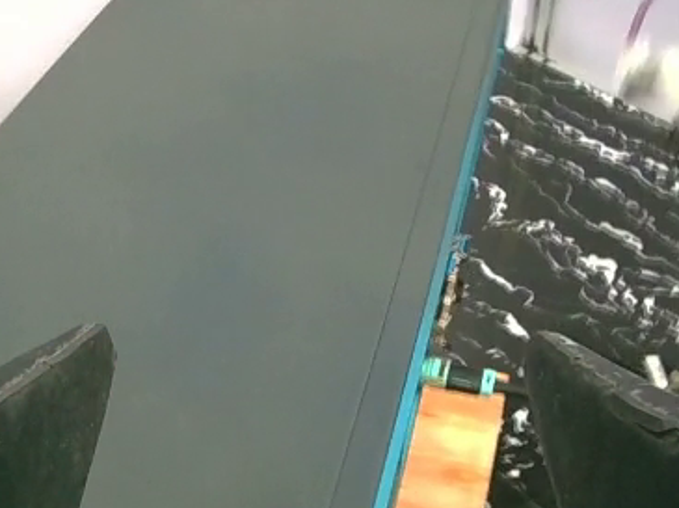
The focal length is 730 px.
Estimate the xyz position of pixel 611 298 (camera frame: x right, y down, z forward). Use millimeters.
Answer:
(269, 44, 722)

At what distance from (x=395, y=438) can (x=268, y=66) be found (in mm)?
269

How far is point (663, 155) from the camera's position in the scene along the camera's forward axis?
86.7 centimetres

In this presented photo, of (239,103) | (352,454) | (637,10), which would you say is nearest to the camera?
(352,454)

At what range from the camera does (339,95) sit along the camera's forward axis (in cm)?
43.4

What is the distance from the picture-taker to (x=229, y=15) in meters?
0.507

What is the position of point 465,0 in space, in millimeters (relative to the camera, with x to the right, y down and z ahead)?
(86, -171, 493)

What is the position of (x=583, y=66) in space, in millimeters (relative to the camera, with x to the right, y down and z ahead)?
(341, -263, 1018)

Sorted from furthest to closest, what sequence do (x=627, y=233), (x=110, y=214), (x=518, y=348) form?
1. (x=627, y=233)
2. (x=518, y=348)
3. (x=110, y=214)

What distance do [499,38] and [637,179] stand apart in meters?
0.450

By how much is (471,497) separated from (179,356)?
0.347 meters

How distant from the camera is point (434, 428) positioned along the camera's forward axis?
62.1 cm

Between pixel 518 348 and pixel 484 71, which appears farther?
pixel 518 348

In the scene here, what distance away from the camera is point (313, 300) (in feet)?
1.095

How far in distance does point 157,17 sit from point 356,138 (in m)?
0.203

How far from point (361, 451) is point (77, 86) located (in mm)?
314

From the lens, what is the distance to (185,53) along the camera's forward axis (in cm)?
48.1

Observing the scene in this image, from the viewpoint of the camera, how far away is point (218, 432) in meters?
0.292

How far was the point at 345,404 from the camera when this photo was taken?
296 mm

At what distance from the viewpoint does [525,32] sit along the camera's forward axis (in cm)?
107.2

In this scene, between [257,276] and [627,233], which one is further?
[627,233]

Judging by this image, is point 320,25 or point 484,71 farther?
point 320,25

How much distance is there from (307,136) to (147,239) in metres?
0.108
